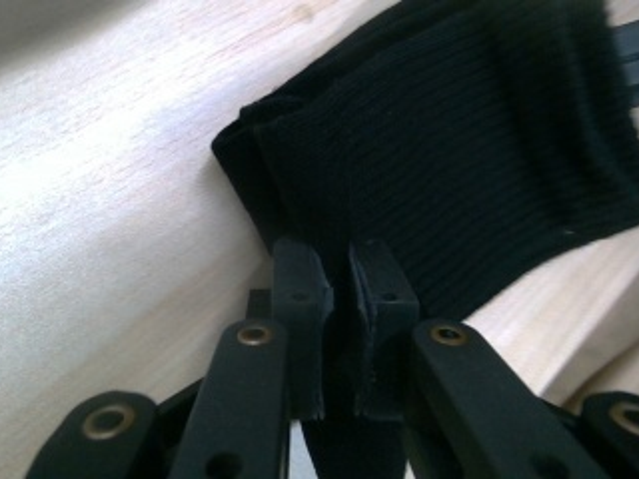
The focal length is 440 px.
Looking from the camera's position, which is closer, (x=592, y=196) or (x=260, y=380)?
(x=260, y=380)

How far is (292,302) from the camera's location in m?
0.077

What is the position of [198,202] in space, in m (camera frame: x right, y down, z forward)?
(-0.032, -0.010, 0.113)

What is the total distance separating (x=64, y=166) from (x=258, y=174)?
0.157 ft

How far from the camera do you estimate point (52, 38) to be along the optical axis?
0.325 feet

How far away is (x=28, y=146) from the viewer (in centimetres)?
9.6

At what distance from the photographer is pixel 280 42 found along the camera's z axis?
0.125 metres

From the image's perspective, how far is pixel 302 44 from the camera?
4.98 inches

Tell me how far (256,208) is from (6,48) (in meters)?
0.069

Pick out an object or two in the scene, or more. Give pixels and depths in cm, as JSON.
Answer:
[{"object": "black fabric", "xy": [462, 150], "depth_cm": 11.9}]

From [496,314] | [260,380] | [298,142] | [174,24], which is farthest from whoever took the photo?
[496,314]

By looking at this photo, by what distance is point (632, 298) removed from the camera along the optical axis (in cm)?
27.7

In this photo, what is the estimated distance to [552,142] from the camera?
0.126m

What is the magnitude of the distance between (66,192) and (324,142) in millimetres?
62

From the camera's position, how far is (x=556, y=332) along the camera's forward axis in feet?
0.552

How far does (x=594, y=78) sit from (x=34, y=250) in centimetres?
14.9

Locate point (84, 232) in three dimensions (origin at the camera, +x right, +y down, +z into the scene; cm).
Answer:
(-5.7, -0.2, 10.1)

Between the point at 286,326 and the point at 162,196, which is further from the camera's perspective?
the point at 162,196
